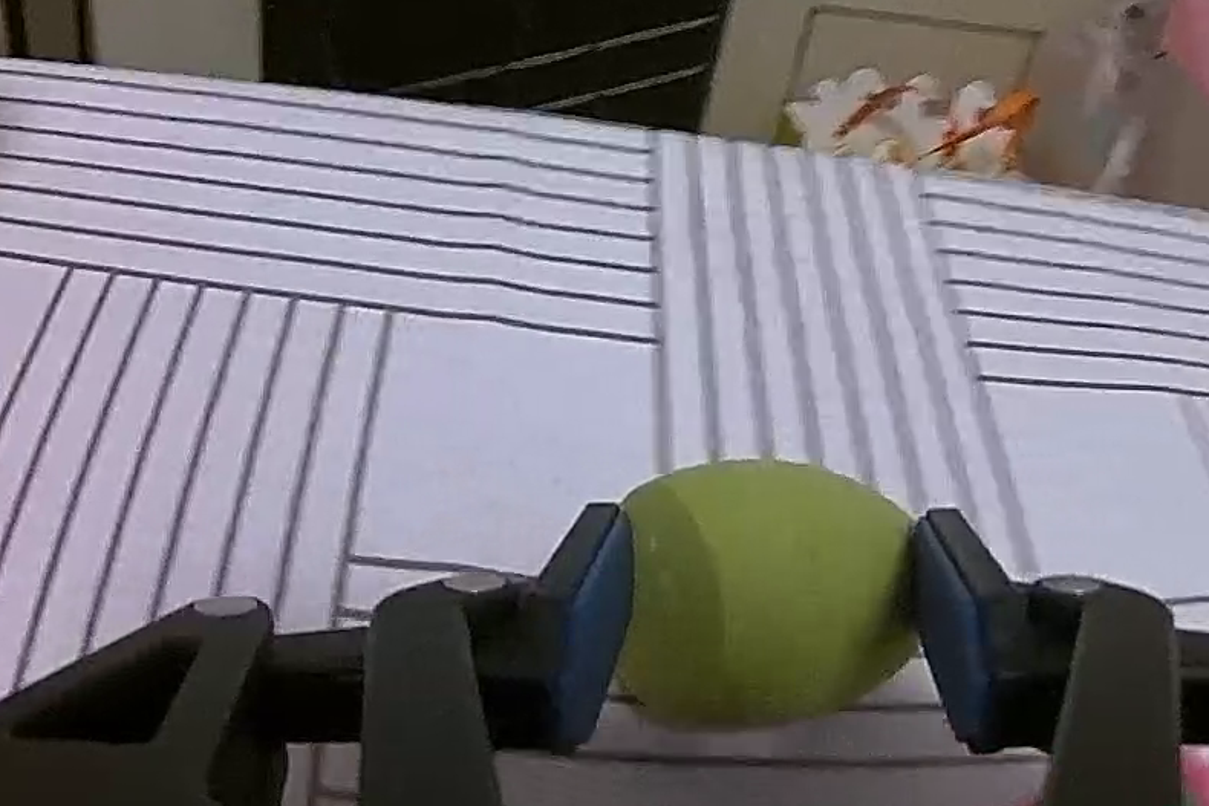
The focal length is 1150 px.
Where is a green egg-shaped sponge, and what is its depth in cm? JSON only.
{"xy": [767, 569], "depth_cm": 14.3}
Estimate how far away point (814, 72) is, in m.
1.16
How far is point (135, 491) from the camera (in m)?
0.18
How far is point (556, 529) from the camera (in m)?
0.20
